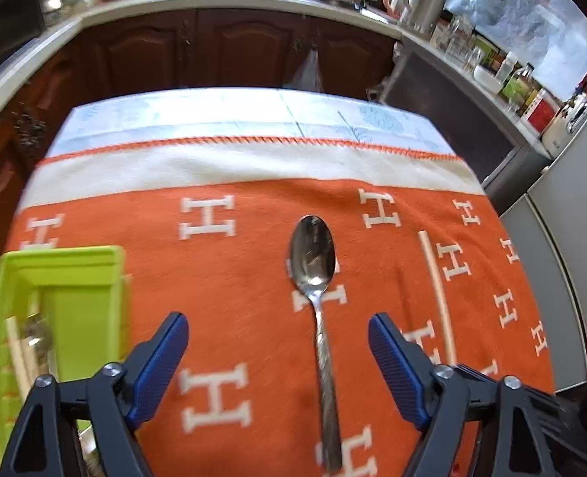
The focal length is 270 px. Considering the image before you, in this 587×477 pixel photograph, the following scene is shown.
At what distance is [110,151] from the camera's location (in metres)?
0.239

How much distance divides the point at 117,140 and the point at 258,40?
685 mm

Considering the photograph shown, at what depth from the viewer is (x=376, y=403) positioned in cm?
17.3

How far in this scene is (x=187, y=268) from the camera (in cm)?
19.7

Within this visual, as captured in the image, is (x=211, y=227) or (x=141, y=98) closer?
(x=211, y=227)

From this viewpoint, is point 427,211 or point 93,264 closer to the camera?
point 93,264

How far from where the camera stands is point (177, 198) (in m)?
0.227

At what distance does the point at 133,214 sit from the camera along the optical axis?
208mm

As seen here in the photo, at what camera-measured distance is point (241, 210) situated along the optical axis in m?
0.236

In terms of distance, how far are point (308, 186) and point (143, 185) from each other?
16.4 centimetres

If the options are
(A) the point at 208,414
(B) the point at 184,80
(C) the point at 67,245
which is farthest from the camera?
(B) the point at 184,80

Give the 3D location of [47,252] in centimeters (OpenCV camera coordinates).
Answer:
(-17.0, 0.8, 12.6)

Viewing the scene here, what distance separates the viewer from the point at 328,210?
0.852 ft

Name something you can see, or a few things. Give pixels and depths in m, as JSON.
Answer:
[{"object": "desk", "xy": [233, 117], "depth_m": 0.318}]

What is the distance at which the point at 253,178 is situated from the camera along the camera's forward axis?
0.845ft

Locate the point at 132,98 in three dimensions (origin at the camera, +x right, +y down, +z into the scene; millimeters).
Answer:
(-239, -215, 309)

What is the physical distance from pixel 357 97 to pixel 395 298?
3.358 feet

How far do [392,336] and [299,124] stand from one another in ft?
1.021
